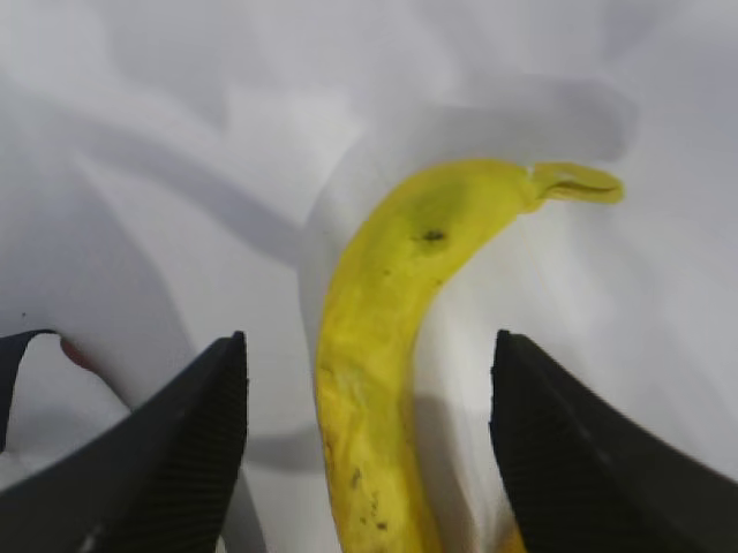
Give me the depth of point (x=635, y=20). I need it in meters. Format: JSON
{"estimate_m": 0.198}
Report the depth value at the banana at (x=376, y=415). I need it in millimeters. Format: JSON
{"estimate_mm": 207}
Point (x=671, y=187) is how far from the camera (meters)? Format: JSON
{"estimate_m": 0.204}
